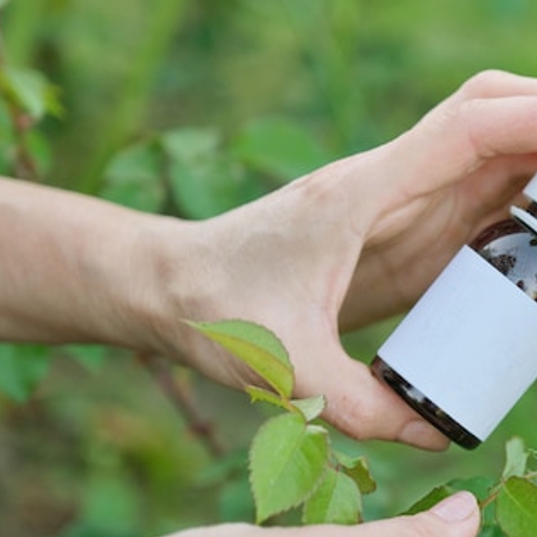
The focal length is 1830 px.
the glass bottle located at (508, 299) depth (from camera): 43.6 centimeters
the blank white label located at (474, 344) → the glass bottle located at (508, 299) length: 1.3 centimeters
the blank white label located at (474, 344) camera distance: 43.8 centimeters
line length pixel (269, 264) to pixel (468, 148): 5.8 centimeters
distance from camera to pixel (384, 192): 46.0 centimeters
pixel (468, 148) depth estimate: 46.3 centimeters
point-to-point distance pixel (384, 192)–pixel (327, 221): 1.6 centimeters
